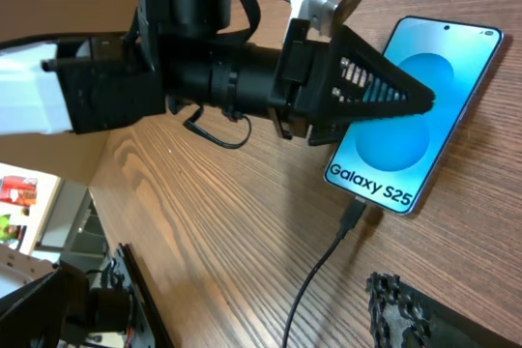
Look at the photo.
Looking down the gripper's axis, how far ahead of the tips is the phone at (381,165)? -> Approximately 6.3 inches.
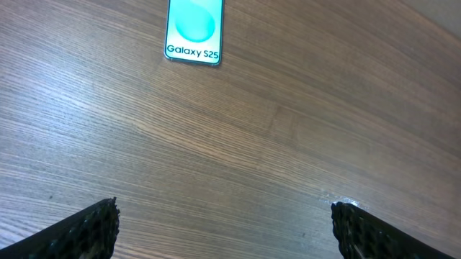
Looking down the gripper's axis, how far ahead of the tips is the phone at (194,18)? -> Approximately 10.1 inches.
